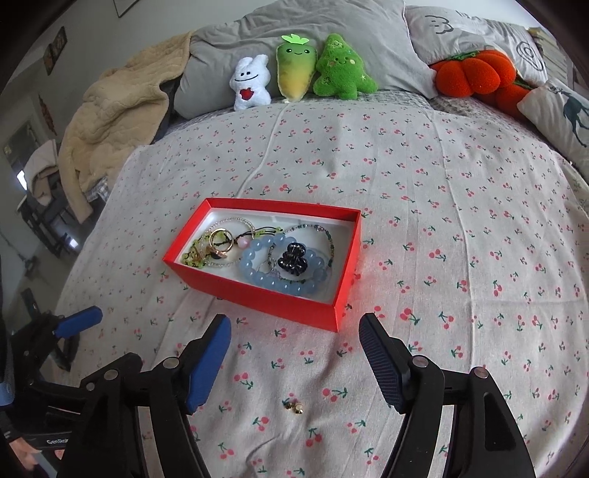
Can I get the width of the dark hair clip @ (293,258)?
Approx. 2.1 centimeters.

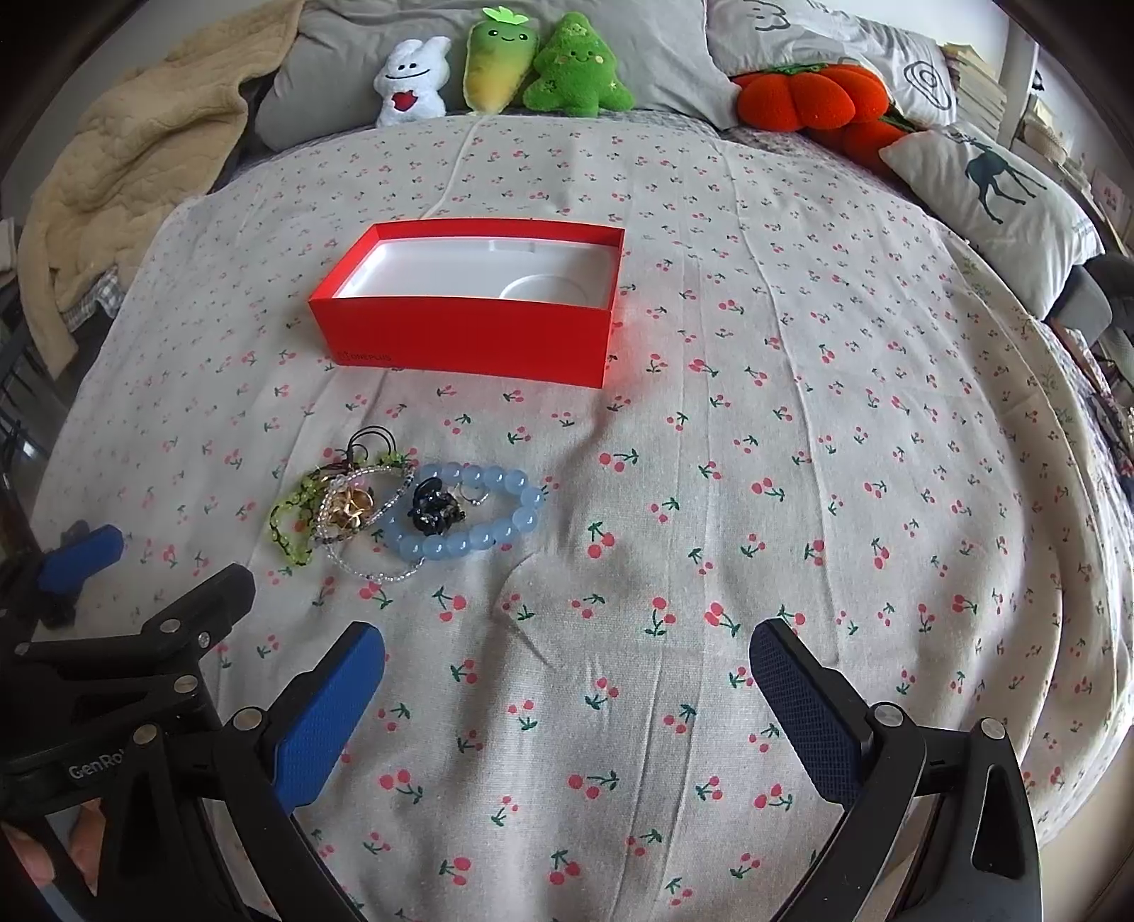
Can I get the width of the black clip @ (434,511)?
Approx. 2.4 centimeters.

